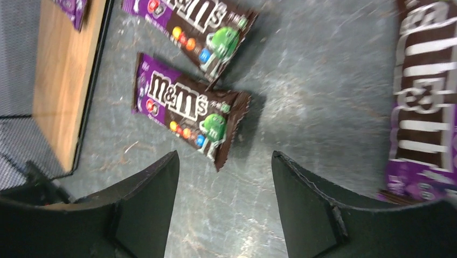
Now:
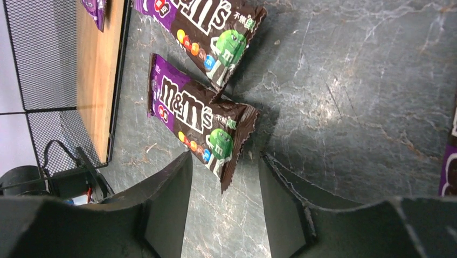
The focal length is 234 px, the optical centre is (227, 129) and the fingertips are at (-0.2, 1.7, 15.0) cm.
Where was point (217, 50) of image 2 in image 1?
[213, 45]
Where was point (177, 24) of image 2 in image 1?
[173, 23]
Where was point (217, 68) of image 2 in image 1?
[212, 61]
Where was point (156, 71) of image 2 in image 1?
[143, 69]
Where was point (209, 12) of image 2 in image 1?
[205, 12]
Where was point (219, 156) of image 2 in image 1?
[213, 139]
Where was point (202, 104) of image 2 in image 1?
[197, 93]
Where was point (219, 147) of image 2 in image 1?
[214, 130]
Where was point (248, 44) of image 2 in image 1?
[242, 38]
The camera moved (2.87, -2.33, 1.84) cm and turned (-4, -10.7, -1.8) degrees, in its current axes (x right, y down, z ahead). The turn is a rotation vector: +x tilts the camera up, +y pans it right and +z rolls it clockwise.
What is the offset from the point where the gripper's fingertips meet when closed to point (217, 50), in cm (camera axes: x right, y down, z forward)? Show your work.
In image 1: (213, 45)
Lens distortion: small
With the camera's turn undone = (213, 45) rotated by (4, 10.7, 1.8) degrees = (260, 26)
Shift in x = 260 − 217 = 43 px
Pixels from centre = 260 − 227 = 33 px
Depth = (focal length × move right − pixels from centre × move ahead) ÷ shift = (234 × 2.87 − 33 × 1.84) ÷ 43 = (671.58 − 60.72) ÷ 43 = 610.86 ÷ 43 = 14.2 cm
Right of the camera = (x − centre x) × depth ÷ focal length = (217 − 227) × 14.2 ÷ 234 = -0.6 cm
Down from the camera = (y − centre y) × depth ÷ focal length = (50 − 129) × 14.2 ÷ 234 = -4.8 cm
From the fingertips = (right, down, depth) − fingertips = (-0.6, -4.8, 14.2) − (-0.2, 1.7, 15.0) = (-0.4, -6.5, -0.8) cm
Between the fingers? no
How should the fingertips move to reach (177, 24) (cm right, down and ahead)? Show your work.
In image 1: (173, 23)
Lens distortion: small
With the camera's turn undone = (173, 23) rotated by (4, 10.7, 1.8) degrees = (220, 4)
Shift in x = 220 − 177 = 43 px
Pixels from centre = 220 − 227 = -7 px
Depth = (focal length × move right − pixels from centre × move ahead) ÷ shift = (234 × 2.87 − (-7) × 1.84) ÷ 43 = (671.58 − (-12.88)) ÷ 43 = 684.46 ÷ 43 = 15.9 cm
Right of the camera = (x − centre x) × depth ÷ focal length = (177 − 227) × 15.9 ÷ 234 = -3.4 cm
Down from the camera = (y − centre y) × depth ÷ focal length = (24 − 129) × 15.9 ÷ 234 = -7.1 cm
From the fingertips = (right, down, depth) − fingertips = (-3.4, -7.1, 15.9) − (-0.2, 1.7, 15.0) = (-3.2, -8.8, 0.9) cm
Between the fingers? no
